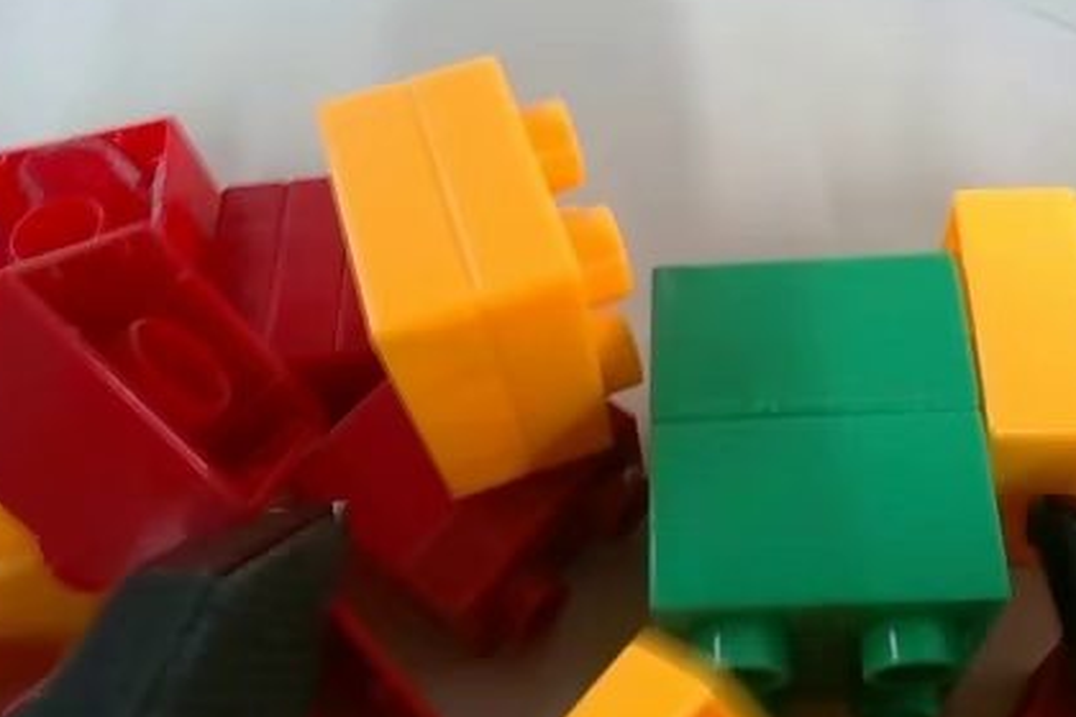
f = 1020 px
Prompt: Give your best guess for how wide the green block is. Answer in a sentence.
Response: The span of the green block from edge to edge is 31 mm.

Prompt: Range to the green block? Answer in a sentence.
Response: The photo places the green block at a depth of 95 mm.

